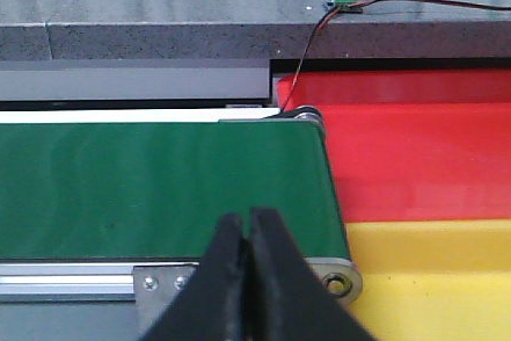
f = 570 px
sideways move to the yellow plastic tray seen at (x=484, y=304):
right: 6 inches
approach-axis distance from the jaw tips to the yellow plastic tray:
7 inches
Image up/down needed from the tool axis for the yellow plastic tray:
down
